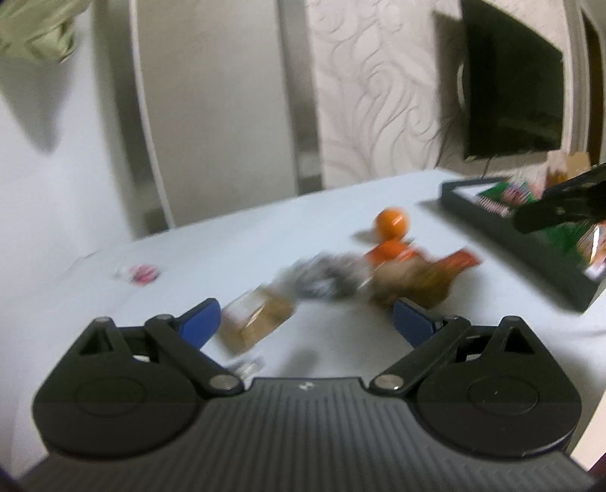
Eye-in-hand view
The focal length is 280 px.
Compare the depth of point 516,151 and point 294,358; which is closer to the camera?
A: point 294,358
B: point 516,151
A
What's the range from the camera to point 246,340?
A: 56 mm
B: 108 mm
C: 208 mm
C
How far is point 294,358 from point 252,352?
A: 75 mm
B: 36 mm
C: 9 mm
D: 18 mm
B
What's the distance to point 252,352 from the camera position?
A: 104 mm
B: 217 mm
B
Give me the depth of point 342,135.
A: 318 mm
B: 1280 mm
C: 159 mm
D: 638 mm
D
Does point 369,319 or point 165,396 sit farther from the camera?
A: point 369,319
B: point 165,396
A
